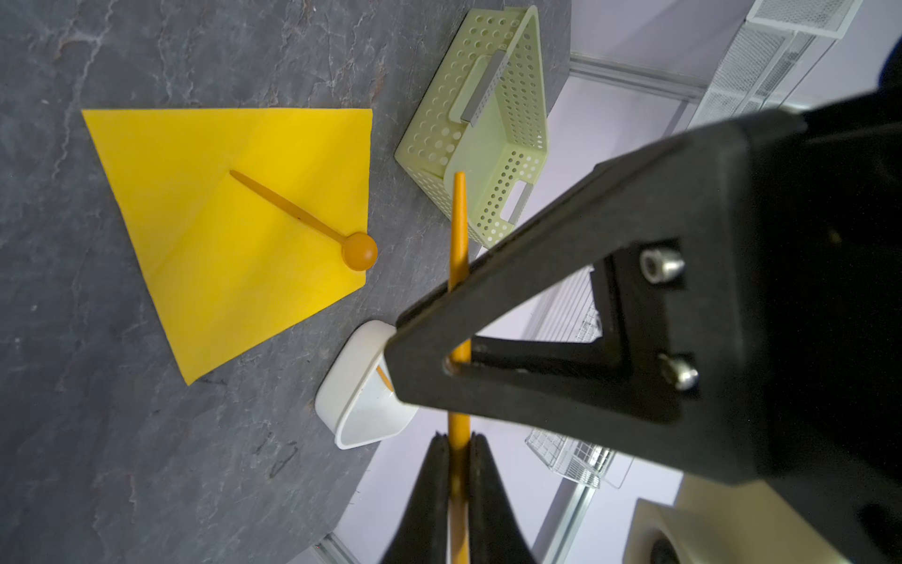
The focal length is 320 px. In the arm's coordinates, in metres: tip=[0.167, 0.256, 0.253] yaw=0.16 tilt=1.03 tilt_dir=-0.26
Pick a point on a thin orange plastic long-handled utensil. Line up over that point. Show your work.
Thin orange plastic long-handled utensil: at (458, 421)
Spot straight below the gripper: (104, 187)
Gap right in the image ≈ 0.005 m
Gap up in the image ≈ 0.015 m (measured in the arm's xy plane; from this camera angle, the point appears below the landing spot)
Image right, in the arm's axes = (cos(yaw), sin(yaw)) = (cos(0.16), sin(0.16)) = (0.987, 0.159)
Image up, in the arm's axes = (-sin(yaw), cos(yaw)) = (-0.159, 0.987)
Move = gap right · image right + gap up · image up = 0.005 · (0.987, 0.159) + 0.015 · (-0.159, 0.987) = (0.003, 0.016) m
Target = tip + move = (0.167, 0.256) + (0.003, 0.016) = (0.170, 0.272) m
Length of the move = √(0.003² + 0.016²) = 0.016 m
Lined up before moving (within 0.02 m)? 0.016 < 0.02, so yes
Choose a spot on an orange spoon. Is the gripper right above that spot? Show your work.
Orange spoon: at (358, 245)
Spot straight below the gripper: (104, 187)
Gap right in the image ≈ 0.140 m
Gap up in the image ≈ -0.141 m
Image right, in the arm's axes = (cos(yaw), sin(yaw)) = (cos(0.16), sin(0.16)) = (0.987, 0.159)
Image up, in the arm's axes = (-sin(yaw), cos(yaw)) = (-0.159, 0.987)
Move = gap right · image right + gap up · image up = 0.140 · (0.987, 0.159) + (-0.141) · (-0.159, 0.987) = (0.161, -0.117) m
Target = tip + move = (0.167, 0.256) + (0.161, -0.117) = (0.328, 0.139) m
Length of the move = √(0.161² + (-0.117)²) = 0.199 m
Lined up (within 0.02 m)? 0.199 ≥ 0.02, so no
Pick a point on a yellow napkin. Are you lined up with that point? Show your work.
Yellow napkin: at (239, 271)
Spot straight below the gripper: (104, 187)
Gap right in the image ≈ 0.032 m
Gap up in the image ≈ -0.093 m
Image right, in the arm's axes = (cos(yaw), sin(yaw)) = (cos(0.16), sin(0.16)) = (0.987, 0.159)
Image up, in the arm's axes = (-sin(yaw), cos(yaw)) = (-0.159, 0.987)
Move = gap right · image right + gap up · image up = 0.032 · (0.987, 0.159) + (-0.093) · (-0.159, 0.987) = (0.046, -0.087) m
Target = tip + move = (0.167, 0.256) + (0.046, -0.087) = (0.213, 0.169) m
Length of the move = √(0.046² + (-0.087)²) = 0.098 m
Lined up (within 0.02 m)? 0.098 ≥ 0.02, so no
